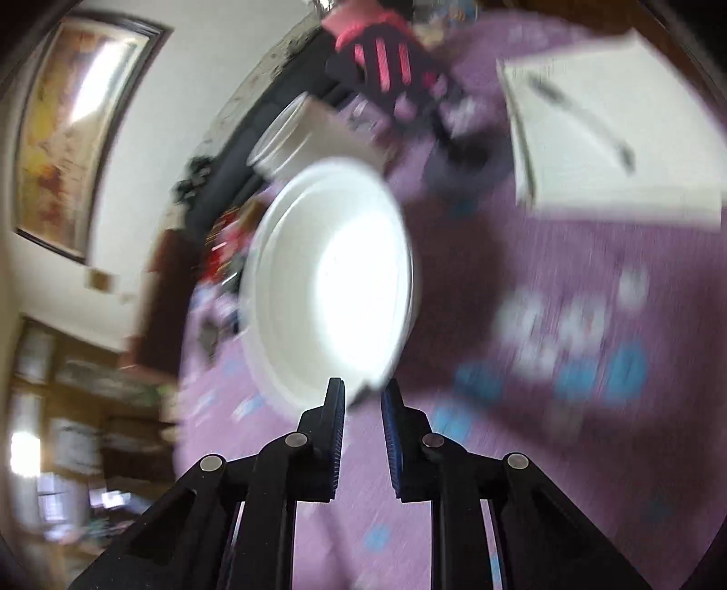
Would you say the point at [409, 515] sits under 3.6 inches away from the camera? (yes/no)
no

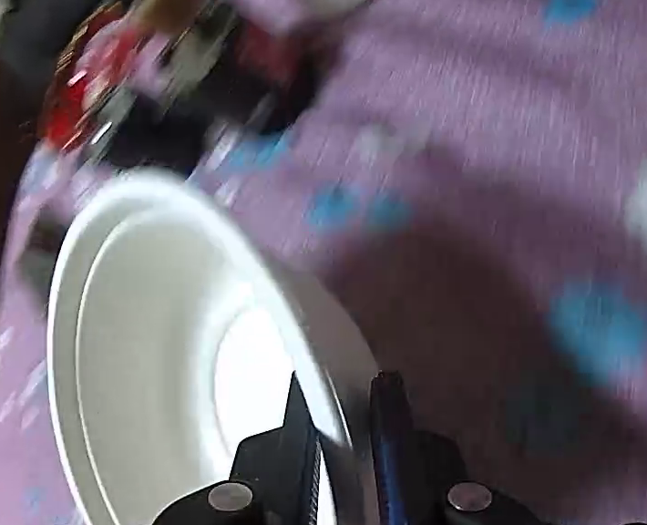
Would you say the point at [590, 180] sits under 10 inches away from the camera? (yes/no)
yes

